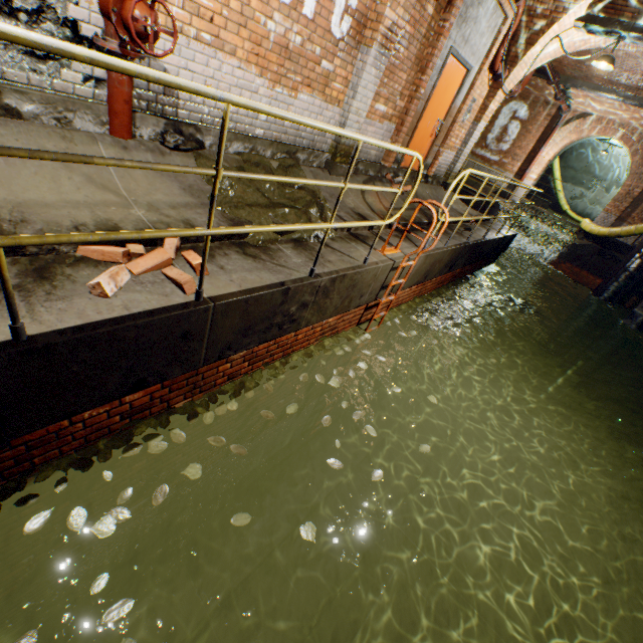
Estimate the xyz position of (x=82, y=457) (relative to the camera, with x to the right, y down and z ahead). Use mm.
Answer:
(-1789, 1021, 2410)

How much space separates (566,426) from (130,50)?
15979 millimetres

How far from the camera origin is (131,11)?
231 cm

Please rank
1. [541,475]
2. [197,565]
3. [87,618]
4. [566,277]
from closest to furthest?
[87,618] < [197,565] < [541,475] < [566,277]

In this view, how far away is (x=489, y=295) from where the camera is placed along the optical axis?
1627cm

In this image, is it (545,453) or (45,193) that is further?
(545,453)

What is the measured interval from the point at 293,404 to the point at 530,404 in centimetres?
1293

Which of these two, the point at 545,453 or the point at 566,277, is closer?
the point at 545,453

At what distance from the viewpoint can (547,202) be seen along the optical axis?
19.5 meters

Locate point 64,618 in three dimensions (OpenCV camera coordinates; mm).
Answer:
(-3011, 3483, 3771)

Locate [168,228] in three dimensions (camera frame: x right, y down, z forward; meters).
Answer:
(-1.35, -0.82, 2.83)

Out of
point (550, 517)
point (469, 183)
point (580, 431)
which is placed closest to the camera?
point (550, 517)

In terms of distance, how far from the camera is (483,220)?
9.91 metres

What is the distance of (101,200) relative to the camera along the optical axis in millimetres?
2729

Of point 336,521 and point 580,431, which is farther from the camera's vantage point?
point 580,431

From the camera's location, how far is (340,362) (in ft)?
18.7

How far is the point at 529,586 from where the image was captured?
7.09 m

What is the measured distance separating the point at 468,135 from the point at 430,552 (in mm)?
10242

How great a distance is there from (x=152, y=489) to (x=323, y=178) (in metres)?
4.99

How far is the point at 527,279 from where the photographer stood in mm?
14867

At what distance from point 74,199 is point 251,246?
149 centimetres

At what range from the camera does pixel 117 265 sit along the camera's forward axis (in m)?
2.38

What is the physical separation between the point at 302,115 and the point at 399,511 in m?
7.98
